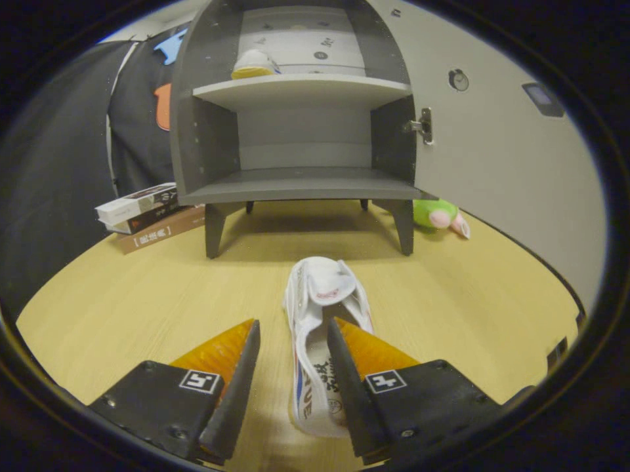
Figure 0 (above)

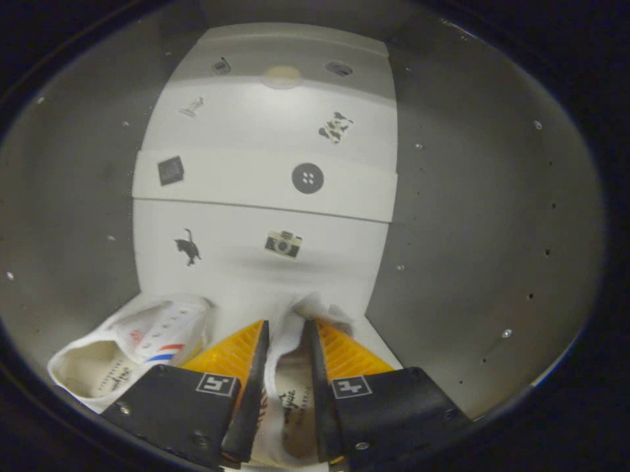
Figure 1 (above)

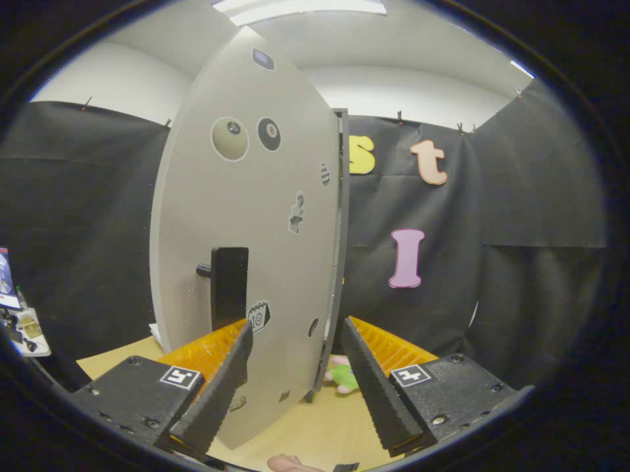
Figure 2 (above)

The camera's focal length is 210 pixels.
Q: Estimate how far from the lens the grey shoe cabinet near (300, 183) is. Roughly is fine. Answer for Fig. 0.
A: 300 millimetres.
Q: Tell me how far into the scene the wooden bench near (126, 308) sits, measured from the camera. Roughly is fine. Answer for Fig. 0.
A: 205 millimetres.
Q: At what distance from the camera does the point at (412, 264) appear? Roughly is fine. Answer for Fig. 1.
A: 216 millimetres.
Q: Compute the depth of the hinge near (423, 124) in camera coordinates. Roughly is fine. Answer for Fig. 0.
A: 222 millimetres.
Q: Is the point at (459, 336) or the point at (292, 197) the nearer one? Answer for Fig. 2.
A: The point at (292, 197).
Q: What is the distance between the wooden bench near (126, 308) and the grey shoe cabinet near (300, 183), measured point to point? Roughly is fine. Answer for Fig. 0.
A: 338 millimetres.
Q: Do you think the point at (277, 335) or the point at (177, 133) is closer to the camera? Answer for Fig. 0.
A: The point at (277, 335).
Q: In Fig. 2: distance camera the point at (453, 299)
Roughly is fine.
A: 861 millimetres.
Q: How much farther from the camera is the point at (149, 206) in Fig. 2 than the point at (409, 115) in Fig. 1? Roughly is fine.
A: 726 millimetres.
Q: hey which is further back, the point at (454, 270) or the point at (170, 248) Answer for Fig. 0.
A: The point at (170, 248).
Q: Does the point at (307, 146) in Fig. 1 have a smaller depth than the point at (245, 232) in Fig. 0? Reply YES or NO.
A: YES.
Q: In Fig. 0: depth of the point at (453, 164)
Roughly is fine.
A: 190 millimetres.
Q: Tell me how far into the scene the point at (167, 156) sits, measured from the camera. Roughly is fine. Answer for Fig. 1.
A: 208 millimetres.
